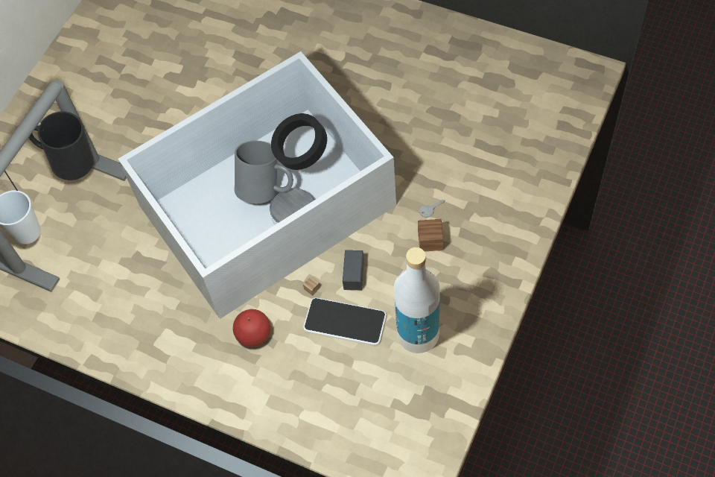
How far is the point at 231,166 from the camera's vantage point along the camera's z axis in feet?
7.109

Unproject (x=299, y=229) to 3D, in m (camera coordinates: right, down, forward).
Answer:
(-0.103, -0.016, 1.941)

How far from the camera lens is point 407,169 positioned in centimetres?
214.2

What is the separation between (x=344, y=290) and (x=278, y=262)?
134mm

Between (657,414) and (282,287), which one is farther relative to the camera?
(657,414)

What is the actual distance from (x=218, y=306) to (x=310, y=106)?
0.469m

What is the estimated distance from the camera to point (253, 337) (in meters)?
1.936

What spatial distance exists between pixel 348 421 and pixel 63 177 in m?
0.694

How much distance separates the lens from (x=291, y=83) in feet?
6.956

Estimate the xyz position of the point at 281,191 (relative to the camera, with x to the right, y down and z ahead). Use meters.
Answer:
(-0.144, -0.088, 2.075)

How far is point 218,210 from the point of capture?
212.0cm

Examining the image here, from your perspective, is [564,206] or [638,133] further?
[638,133]

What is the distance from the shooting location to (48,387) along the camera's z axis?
4.940 ft

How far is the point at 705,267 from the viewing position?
277.5cm

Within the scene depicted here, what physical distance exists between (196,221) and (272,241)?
0.255 metres

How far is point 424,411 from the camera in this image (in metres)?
1.904

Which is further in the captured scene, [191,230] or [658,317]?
[658,317]
